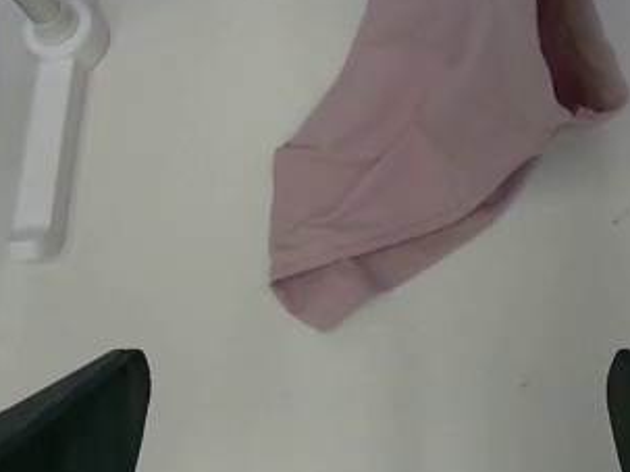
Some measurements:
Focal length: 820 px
Question: Say the depth of the spot at pixel (497, 196).
Answer: It's 534mm away.

Question: Could you estimate how far the spot at pixel (159, 144) is from the camera?
Answer: Around 617mm.

Question: Say the depth of the spot at pixel (556, 468).
Answer: Close to 473mm.

Question: the spot at pixel (90, 25) further than 390mm from cam
Write 1 for yes and 0 for no.
Answer: 1

Question: Are the camera and the spot at pixel (564, 290) separated by more than 800mm? Write 1 for yes and 0 for no.
Answer: 0

Question: What is the distance between the camera and the spot at pixel (441, 308)?
Answer: Roughly 524mm.

Question: Please report the distance between the lens and the spot at pixel (350, 344).
Answer: Close to 530mm.

Question: Straight-line distance, the spot at pixel (350, 344) to the spot at pixel (497, 196)?
Answer: The distance is about 138mm.

